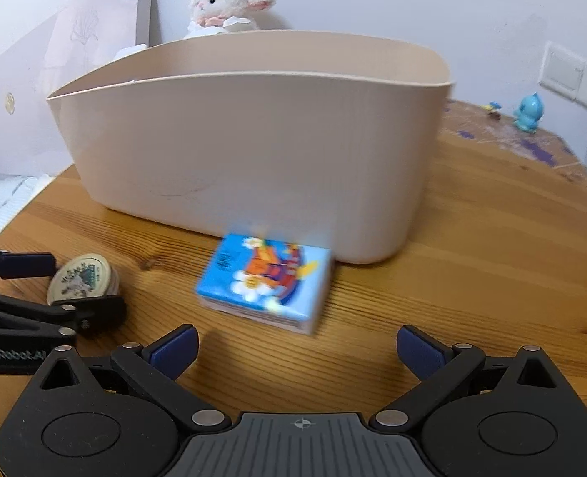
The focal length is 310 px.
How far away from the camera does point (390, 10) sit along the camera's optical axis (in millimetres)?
420

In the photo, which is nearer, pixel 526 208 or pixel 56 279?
pixel 56 279

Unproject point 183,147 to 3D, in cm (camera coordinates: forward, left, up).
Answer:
(15.3, 5.8, 4.8)

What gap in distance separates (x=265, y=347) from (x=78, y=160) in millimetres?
208

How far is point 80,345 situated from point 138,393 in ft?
0.432

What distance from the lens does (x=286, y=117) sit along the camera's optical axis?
0.409ft

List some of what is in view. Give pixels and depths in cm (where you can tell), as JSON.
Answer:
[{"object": "tin", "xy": [81, 279], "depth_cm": 16.7}, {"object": "wall socket", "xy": [574, 75]}, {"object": "plush lamb", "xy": [229, 0], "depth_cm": 39.9}, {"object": "blue cartoon tissue pack", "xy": [264, 281], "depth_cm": 16.4}, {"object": "blue figurine", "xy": [529, 113], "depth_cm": 38.7}]

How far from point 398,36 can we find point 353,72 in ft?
0.957

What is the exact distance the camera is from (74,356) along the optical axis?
0.071 meters

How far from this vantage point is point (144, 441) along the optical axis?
44 mm

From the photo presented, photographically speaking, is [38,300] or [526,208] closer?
[38,300]

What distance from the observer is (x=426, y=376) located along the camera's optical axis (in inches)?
3.91

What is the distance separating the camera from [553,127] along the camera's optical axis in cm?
42.7

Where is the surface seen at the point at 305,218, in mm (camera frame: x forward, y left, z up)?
(167, -7, 11)

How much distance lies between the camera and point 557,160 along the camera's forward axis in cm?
34.0

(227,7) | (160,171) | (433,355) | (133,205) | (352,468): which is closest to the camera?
(352,468)

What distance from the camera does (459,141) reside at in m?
0.346

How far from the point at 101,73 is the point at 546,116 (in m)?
0.706
